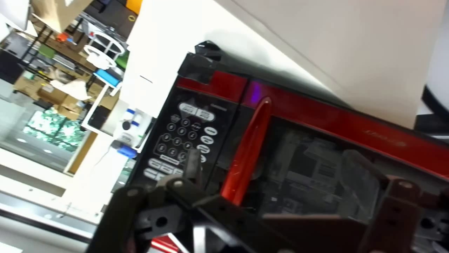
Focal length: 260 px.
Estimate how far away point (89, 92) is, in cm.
299.4
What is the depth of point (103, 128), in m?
3.198
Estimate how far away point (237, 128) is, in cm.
34.3
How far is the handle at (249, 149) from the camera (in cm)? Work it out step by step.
True size ≈ 2.7 cm
Opposite edges: (238, 145), (259, 153)
Size in the image = sqrt((259 - 238)^2 + (153 - 145)^2) = 22 px
Distance = focal length * true size / size in the image = 260 * 2.7 / 22 = 31.9 cm
